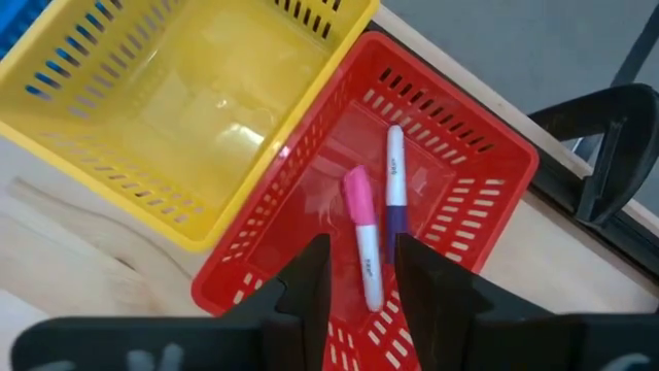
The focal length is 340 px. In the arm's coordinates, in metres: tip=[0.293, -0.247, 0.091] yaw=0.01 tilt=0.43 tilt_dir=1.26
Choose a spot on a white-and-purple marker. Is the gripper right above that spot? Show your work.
White-and-purple marker: at (396, 186)
Spot straight below the gripper: (324, 224)
Error right in the picture ~ 0.044 m
Error up in the picture ~ 0.024 m
Picture right, in the arm's axes = (cos(yaw), sin(yaw)) = (cos(0.01), sin(0.01)) = (1.000, 0.010)
Picture up, in the arm's axes = (-sin(yaw), cos(yaw)) = (-0.010, 1.000)
Move = error right * picture right + error up * picture up = 0.044 * (1.000, 0.010) + 0.024 * (-0.010, 1.000) = (0.044, 0.024) m
New position = tip + move = (0.293, -0.247) + (0.044, 0.024) = (0.337, -0.223) m
Length of the move = sqrt(0.044**2 + 0.024**2) = 0.050 m
Lined up (within 0.02 m)? 0.050 >= 0.02, so no
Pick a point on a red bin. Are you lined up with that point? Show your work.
Red bin: at (463, 114)
Spot straight below the gripper: (324, 224)
Error right in the picture ~ 0.069 m
Error up in the picture ~ 0.060 m
Picture right, in the arm's axes = (cos(yaw), sin(yaw)) = (cos(0.01), sin(0.01)) = (1.000, 0.010)
Picture up, in the arm's axes = (-sin(yaw), cos(yaw)) = (-0.010, 1.000)
Move = error right * picture right + error up * picture up = 0.069 * (1.000, 0.010) + 0.060 * (-0.010, 1.000) = (0.068, 0.061) m
New position = tip + move = (0.293, -0.247) + (0.068, 0.061) = (0.361, -0.186) m
Length of the move = sqrt(0.068**2 + 0.061**2) = 0.091 m
Lined up (within 0.02 m)? 0.091 >= 0.02, so no
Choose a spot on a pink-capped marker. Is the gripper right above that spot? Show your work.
Pink-capped marker: at (360, 207)
Spot straight below the gripper: (324, 224)
Error right in the picture ~ 0.022 m
Error up in the picture ~ 0.011 m
Picture right, in the arm's axes = (cos(yaw), sin(yaw)) = (cos(0.01), sin(0.01)) = (1.000, 0.010)
Picture up, in the arm's axes = (-sin(yaw), cos(yaw)) = (-0.010, 1.000)
Move = error right * picture right + error up * picture up = 0.022 * (1.000, 0.010) + 0.011 * (-0.010, 1.000) = (0.022, 0.011) m
New position = tip + move = (0.293, -0.247) + (0.022, 0.011) = (0.315, -0.236) m
Length of the move = sqrt(0.022**2 + 0.011**2) = 0.025 m
Lined up (within 0.02 m)? 0.025 >= 0.02, so no
